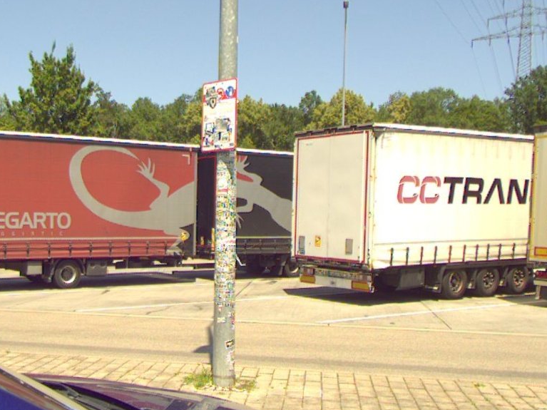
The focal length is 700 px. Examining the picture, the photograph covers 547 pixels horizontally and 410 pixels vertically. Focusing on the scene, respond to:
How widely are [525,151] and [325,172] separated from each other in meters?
4.50

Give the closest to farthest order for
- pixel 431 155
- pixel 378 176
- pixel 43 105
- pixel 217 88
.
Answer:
pixel 217 88, pixel 378 176, pixel 431 155, pixel 43 105

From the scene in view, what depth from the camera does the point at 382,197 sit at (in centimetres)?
1693

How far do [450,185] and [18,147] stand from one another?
10.9 meters

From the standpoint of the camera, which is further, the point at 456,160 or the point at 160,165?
the point at 160,165

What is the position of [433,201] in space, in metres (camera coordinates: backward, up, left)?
(-18.17, 0.05, -3.74)

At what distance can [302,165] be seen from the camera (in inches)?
711

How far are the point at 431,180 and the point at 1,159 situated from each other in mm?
10636

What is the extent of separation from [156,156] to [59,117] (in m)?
24.5

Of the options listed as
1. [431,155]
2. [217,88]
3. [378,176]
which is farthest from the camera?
[431,155]

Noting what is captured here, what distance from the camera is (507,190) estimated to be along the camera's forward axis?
65.7ft

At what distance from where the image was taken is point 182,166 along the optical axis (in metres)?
20.9

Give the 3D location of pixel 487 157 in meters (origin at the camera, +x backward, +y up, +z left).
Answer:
(-19.49, 1.11, -5.26)

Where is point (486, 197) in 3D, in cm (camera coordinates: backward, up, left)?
(-1946, 14, -525)

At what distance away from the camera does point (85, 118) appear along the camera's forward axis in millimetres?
42972

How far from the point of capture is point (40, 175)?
1786 centimetres

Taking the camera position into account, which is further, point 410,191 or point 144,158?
point 144,158

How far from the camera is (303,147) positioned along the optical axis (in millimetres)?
18049

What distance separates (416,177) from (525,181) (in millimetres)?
2331

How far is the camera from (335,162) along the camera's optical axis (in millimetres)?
17228

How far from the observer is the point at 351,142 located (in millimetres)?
16894

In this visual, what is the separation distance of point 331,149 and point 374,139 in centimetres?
120

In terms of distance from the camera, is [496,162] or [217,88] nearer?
[217,88]
